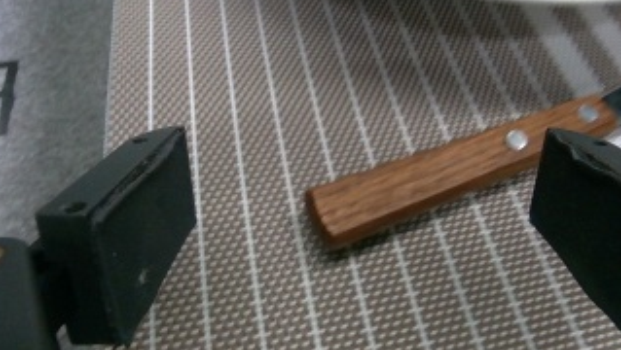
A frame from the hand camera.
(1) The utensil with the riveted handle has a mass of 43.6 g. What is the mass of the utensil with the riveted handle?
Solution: The utensil has a mass of 43.6 g.
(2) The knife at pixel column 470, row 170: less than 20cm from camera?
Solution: Yes.
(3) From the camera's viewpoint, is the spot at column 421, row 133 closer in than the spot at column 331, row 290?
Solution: No.
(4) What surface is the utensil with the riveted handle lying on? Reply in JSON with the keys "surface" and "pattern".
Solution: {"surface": "woven mat", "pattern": "light stripes"}
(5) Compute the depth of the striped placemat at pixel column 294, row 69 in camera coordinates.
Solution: 14.2cm.
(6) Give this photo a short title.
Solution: Gripper Reaching for a Wooden Handle
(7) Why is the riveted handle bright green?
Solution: It isn't green; it's brown.
